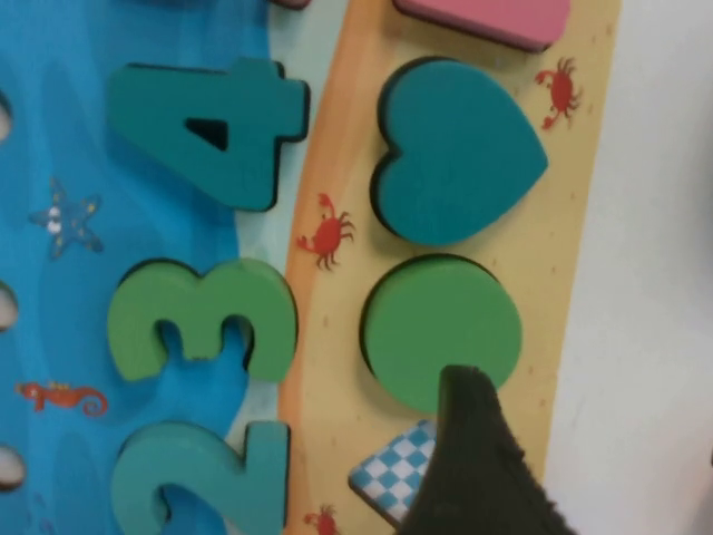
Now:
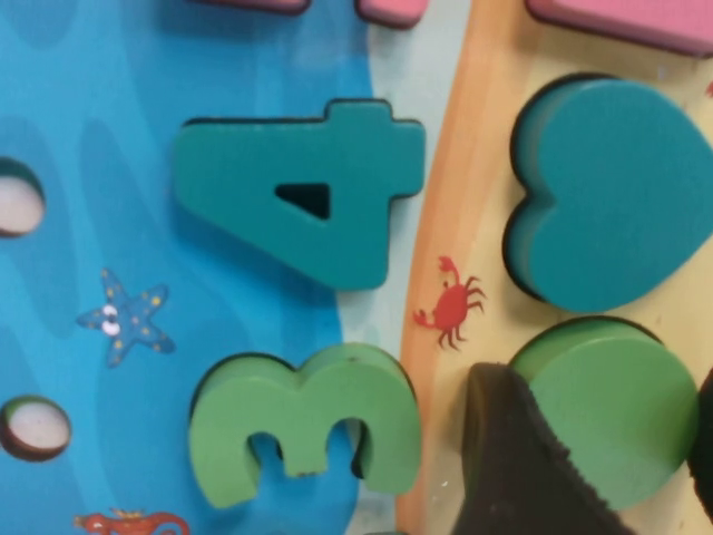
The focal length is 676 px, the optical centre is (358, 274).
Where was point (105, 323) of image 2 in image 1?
[50, 222]
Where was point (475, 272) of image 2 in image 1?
[347, 209]
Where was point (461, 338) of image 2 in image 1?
[335, 262]
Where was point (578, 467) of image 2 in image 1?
[422, 375]
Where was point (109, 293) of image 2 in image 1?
[55, 198]
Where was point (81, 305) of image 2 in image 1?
[32, 206]
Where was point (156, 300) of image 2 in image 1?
[91, 207]
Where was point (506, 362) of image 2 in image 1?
[372, 285]
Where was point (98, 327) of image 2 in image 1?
[45, 225]
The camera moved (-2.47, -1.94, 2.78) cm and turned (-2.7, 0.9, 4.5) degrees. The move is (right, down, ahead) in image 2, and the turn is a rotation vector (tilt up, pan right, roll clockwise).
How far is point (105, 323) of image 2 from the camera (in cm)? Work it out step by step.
Same point in image 1: (50, 222)
Lens distortion: small
Without the rotation = (50, 222) rotated by (2.7, -0.9, -4.5) degrees = (31, 214)
Parallax in y = 214 - 323 = -109 px
Pixels from centre = 214 - 274 = -60 px
Depth = (focal length × move down - pixels from centre × move ahead) / parallax = (676 × (-1.94) - (-60) × 2.78) / (-109) = (-1311.44 - (-166.8)) / (-109) = -1144.64 / (-109) = 10.5 cm
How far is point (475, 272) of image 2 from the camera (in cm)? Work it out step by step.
Same point in image 1: (347, 209)
Lens distortion: small
Without the rotation = (347, 209) rotated by (2.7, -0.9, -4.5) degrees = (330, 178)
Parallax in x = 330 - 475 = -145 px
Pixels from centre = 330 - 358 = -28 px
Depth = (focal length × move right - pixels from centre × move ahead) / parallax = (676 × (-2.47) - (-28) × 2.78) / (-145) = (-1669.72 - (-77.84)) / (-145) = -1591.88 / (-145) = 11.0 cm
